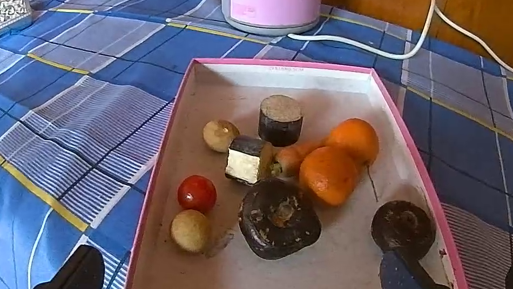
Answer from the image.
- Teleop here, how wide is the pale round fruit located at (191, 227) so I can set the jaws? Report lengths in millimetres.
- Maybe 24 mm.
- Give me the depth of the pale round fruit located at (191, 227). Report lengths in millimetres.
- I'd estimate 186 mm.
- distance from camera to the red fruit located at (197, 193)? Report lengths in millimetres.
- 208 mm.
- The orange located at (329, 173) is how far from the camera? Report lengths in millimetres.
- I'd estimate 205 mm.
